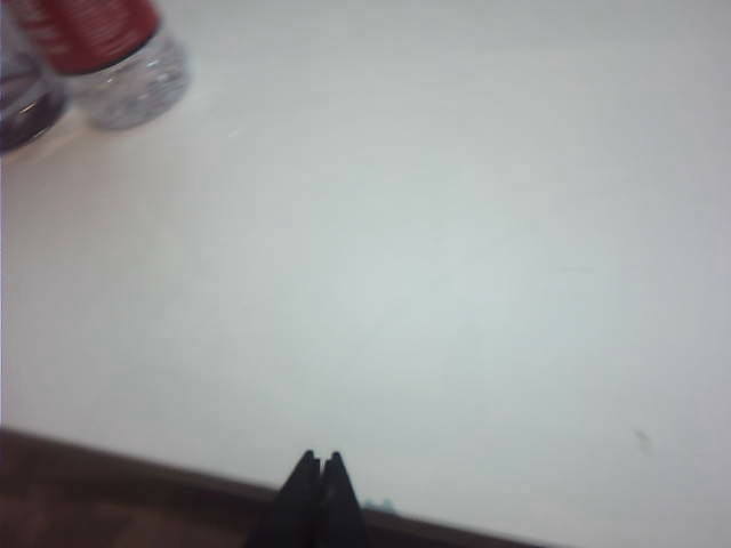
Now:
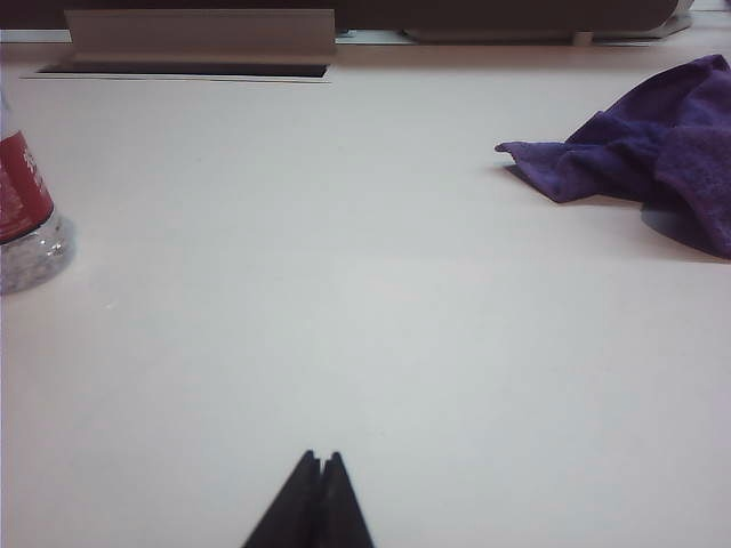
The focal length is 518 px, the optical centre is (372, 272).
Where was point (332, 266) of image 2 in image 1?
[496, 65]
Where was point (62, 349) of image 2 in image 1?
[192, 183]
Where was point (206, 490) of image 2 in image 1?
[369, 334]
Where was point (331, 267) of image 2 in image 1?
[494, 66]
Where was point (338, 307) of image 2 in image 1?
[510, 115]
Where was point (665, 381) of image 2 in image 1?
out of view
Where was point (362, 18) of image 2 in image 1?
out of view
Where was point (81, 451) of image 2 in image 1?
[226, 290]
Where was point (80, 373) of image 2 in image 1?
[214, 207]
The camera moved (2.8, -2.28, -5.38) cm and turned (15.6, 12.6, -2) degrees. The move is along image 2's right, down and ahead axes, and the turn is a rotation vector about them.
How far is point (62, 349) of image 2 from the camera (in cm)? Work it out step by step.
Match in image 1: (192, 183)
Lens distortion: small
With the camera's turn undone = (192, 183) rotated by (-15.6, -12.6, 2) degrees = (55, 315)
Disparity in y = 315 - 349 = -34 px
Pixels from centre = 315 - 272 = 43 px
Depth = (focal length × move down - pixels from centre × move ahead) / disparity = (518 × (-2.28) - 43 × (-5.38)) / (-34) = (-1181.04 - (-231.34)) / (-34) = -949.7 / (-34) = 27.9 cm
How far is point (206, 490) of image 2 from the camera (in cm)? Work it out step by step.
Match in image 1: (369, 334)
Lens distortion: small
With the camera's turn undone = (369, 334) rotated by (-15.6, -12.6, 2) degrees = (243, 488)
Disparity in x = 243 - 206 = 37 px
Pixels from centre = 243 - 372 = -129 px
Depth = (focal length × move right - pixels from centre × move ahead) / disparity = (518 × 2.8 - (-129) × (-5.38)) / 37 = (1450.4 - 694.02) / 37 = 756.38 / 37 = 20.4 cm
